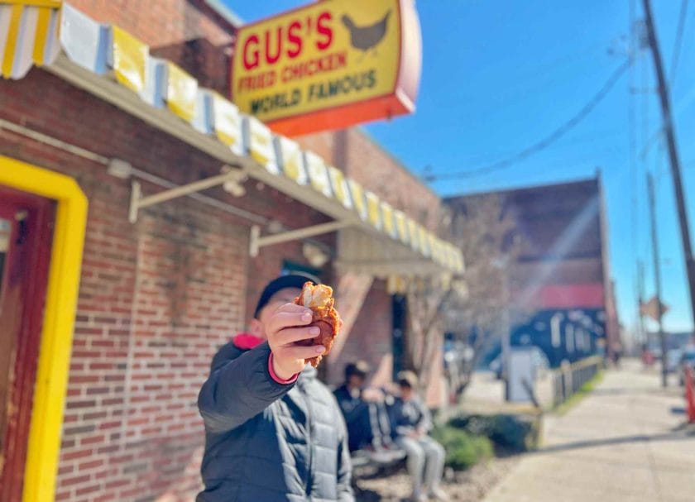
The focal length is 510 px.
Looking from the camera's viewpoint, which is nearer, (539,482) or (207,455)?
(207,455)

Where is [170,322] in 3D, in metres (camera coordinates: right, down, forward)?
(-1.47, 0.60, 4.23)

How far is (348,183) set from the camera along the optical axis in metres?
4.59

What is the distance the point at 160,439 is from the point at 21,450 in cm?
109

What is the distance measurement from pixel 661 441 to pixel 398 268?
5.87 meters

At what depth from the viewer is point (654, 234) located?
85.8 feet

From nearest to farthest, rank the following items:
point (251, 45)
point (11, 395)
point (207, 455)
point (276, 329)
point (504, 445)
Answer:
point (276, 329), point (207, 455), point (11, 395), point (251, 45), point (504, 445)

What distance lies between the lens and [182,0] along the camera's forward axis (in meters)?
4.59

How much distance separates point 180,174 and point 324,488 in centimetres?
315

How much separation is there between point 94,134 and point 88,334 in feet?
4.69

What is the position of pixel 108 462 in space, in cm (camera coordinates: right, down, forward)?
(-169, 150, 362)

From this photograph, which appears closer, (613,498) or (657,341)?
(613,498)

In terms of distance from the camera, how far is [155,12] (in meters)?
4.25

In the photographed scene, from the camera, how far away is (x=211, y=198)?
475 centimetres

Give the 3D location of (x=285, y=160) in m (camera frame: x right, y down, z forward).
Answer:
(-0.43, -0.63, 3.57)

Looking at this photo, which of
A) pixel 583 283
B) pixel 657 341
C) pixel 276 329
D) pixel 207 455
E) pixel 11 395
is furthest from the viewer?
pixel 657 341

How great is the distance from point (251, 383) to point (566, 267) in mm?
35713

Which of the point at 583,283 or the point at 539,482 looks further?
the point at 583,283

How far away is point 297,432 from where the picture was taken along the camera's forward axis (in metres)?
2.02

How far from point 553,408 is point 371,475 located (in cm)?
794

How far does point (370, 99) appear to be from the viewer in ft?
14.4

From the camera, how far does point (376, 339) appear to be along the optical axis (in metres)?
8.29

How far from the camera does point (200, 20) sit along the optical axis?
479 centimetres
